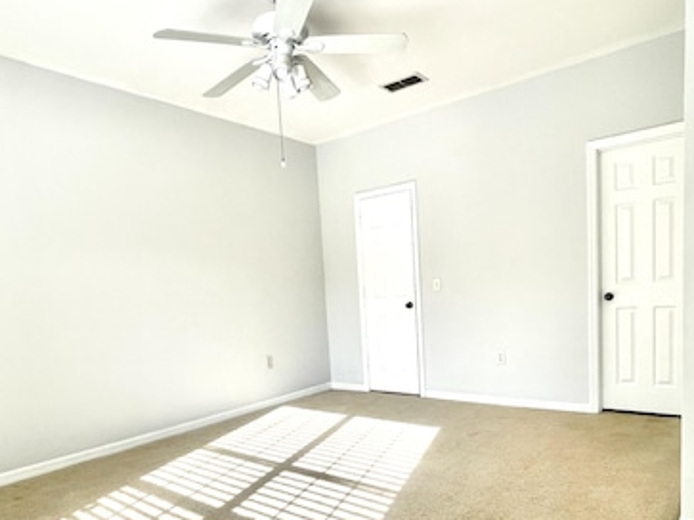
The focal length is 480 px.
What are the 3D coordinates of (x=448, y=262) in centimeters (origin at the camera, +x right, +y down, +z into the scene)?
(94, 7, 456)

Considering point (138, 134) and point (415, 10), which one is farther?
point (138, 134)

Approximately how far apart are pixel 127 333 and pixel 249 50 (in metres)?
2.18

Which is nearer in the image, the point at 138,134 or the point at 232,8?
the point at 232,8

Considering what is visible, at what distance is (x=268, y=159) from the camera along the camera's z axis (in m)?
4.96

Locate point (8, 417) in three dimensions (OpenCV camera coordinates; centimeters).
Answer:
(-217, 102, 291)

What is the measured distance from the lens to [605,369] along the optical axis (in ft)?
12.4

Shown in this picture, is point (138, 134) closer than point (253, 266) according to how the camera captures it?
Yes

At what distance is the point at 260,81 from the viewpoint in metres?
2.93

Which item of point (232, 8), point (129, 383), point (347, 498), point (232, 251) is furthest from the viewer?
point (232, 251)

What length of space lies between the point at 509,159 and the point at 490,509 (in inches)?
117

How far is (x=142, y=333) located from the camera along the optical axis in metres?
3.70

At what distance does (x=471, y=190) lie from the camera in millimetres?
4449

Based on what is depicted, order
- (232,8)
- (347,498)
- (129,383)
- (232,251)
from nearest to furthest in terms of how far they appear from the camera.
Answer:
(347,498), (232,8), (129,383), (232,251)

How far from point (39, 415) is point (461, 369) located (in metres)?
3.44

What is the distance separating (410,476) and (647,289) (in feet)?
7.84

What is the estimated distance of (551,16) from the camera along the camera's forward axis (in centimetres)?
330

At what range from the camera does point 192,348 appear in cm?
401

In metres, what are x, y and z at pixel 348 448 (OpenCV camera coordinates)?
(0.01, 1.35, 3.23)

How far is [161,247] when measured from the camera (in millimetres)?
3935

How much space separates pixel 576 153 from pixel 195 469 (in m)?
3.66

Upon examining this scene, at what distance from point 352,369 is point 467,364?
134 cm

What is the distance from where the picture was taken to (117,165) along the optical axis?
12.3 ft
